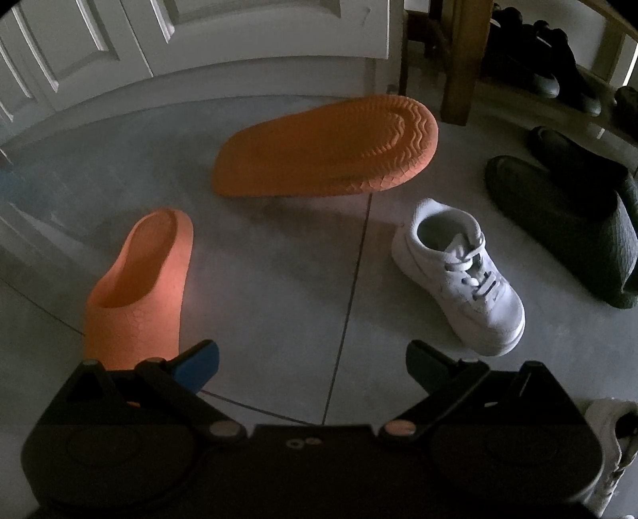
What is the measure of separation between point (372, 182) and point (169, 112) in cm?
45.8

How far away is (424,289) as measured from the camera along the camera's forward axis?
0.246m

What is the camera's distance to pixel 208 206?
1.096ft

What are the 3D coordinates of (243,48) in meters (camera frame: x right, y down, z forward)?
(-0.104, -0.325, 0.334)

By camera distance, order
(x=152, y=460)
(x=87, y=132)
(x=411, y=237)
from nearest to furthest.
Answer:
(x=152, y=460) < (x=411, y=237) < (x=87, y=132)

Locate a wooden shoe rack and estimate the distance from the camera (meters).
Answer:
(462, 60), 0.268 meters

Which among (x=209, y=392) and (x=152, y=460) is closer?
(x=152, y=460)

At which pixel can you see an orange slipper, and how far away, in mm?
[139,288], 260 mm

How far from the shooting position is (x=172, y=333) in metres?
0.246

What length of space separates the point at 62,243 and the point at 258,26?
0.444 meters

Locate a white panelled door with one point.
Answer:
(119, 40)

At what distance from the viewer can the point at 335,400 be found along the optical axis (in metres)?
0.228

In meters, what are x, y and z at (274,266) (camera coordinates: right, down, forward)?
(-0.039, -0.005, 0.289)

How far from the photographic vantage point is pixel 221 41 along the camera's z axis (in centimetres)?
32.5

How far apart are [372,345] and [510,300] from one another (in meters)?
0.127

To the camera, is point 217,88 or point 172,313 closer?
point 172,313

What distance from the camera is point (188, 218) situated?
311mm

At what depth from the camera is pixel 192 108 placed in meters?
0.452

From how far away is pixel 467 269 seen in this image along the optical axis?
0.707 feet

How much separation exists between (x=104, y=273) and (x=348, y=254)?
302 mm

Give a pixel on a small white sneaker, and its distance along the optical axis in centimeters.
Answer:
(462, 279), 21.2 centimeters
